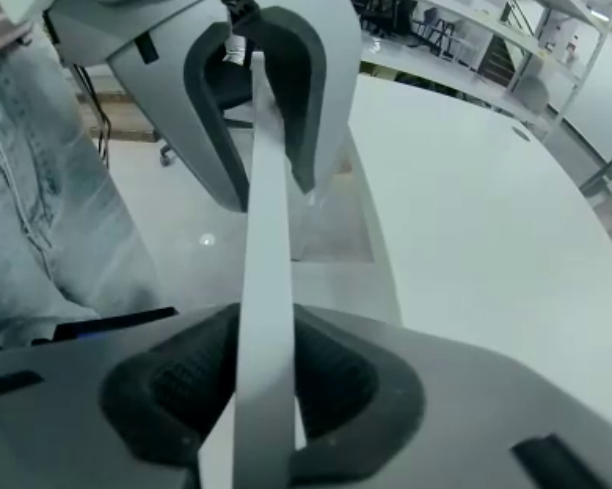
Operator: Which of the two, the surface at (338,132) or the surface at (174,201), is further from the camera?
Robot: The surface at (174,201)
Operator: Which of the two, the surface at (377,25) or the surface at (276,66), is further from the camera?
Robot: The surface at (377,25)
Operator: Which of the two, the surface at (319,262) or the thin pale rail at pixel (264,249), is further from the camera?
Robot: The surface at (319,262)
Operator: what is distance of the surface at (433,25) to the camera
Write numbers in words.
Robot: Three hundred six centimetres
